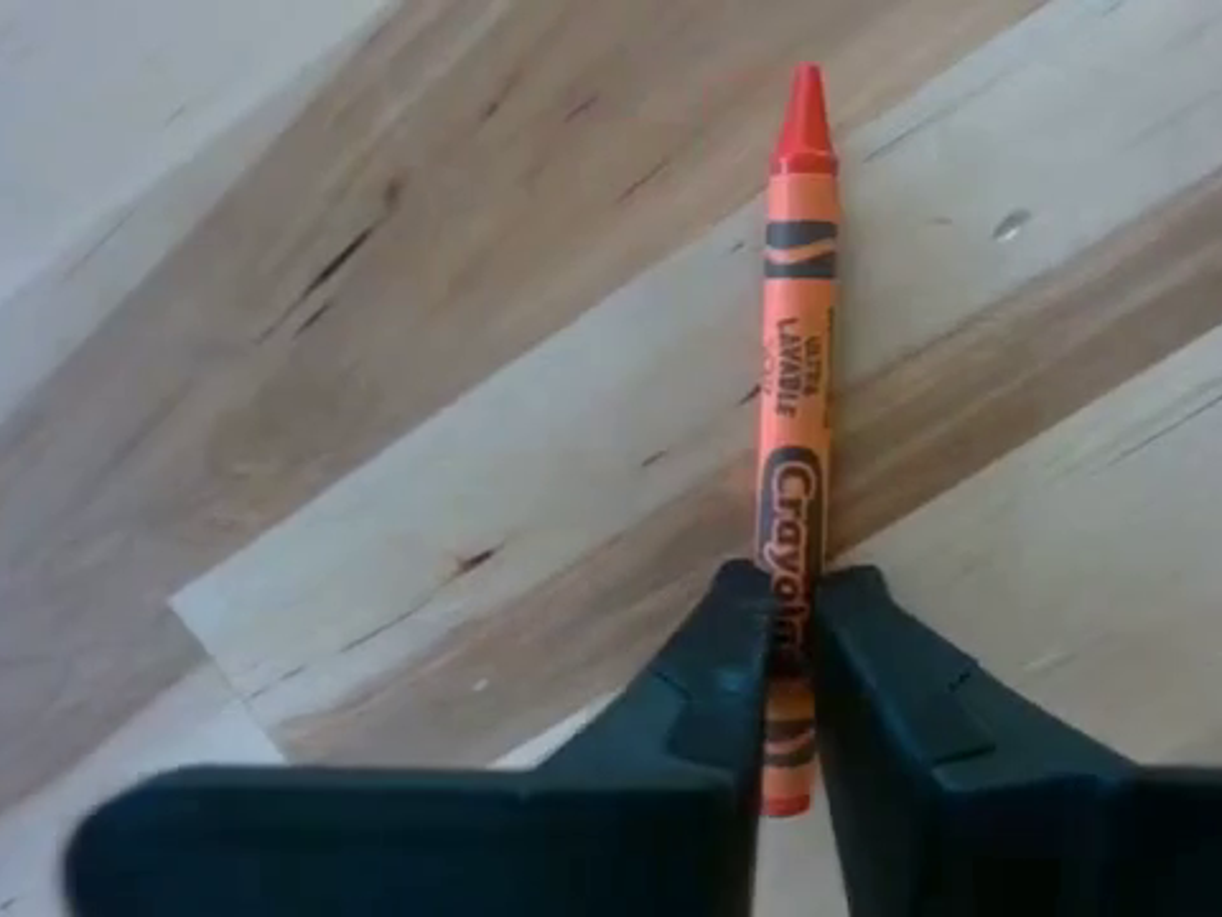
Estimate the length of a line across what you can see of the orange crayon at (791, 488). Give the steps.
Physical span ~ 8.2 cm
Edges: (778, 816), (809, 65)
Span in the image = sqrt((809 - 778)**2 + (816 - 65)**2) = 752 px
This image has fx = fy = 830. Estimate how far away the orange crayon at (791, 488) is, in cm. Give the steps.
Distance from the camera = focal length * physical span / span in the image = 830 * 8.2 / 752 = 9.1 cm
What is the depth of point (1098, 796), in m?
0.04
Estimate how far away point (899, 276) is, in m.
0.09
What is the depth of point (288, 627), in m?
0.10
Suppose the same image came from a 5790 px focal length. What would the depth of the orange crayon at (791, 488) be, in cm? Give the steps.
Distance from the camera = focal length * physical span / span in the image = 5790 * 8.2 / 752 = 63.1 cm
